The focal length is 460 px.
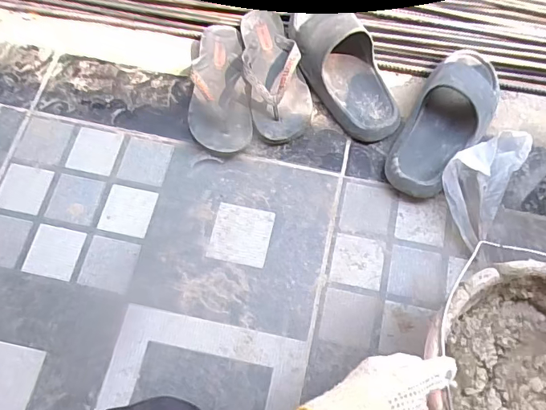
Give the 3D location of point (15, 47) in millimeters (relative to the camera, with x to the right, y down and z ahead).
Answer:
(-459, -282, 839)

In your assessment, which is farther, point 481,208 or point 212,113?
point 212,113

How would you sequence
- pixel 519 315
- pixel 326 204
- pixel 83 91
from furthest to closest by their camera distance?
pixel 83 91 > pixel 326 204 > pixel 519 315

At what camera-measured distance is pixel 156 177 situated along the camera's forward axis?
711 millimetres

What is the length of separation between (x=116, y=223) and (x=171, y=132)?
0.555 ft

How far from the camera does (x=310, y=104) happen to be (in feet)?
2.429

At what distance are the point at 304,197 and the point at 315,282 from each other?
0.130 meters

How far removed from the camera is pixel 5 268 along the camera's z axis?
0.678m

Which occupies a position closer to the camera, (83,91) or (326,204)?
(326,204)

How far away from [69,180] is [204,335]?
0.327m

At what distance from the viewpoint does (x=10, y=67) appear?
0.823m

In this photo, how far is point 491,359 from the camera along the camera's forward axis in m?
0.492

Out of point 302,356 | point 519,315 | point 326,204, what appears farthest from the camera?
point 326,204

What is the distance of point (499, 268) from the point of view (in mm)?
485

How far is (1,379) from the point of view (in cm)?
63.1

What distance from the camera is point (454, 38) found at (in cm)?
77.1

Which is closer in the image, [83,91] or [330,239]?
[330,239]

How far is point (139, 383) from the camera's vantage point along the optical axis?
23.95 inches

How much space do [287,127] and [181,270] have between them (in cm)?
27.2

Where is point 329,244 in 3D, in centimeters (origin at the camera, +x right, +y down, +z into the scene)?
(8.2, 5.8, 66.3)

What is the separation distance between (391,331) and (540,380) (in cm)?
19.0

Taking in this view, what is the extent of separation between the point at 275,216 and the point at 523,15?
56.7cm

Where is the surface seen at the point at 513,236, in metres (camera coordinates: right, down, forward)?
(0.342, 0.045, 0.641)
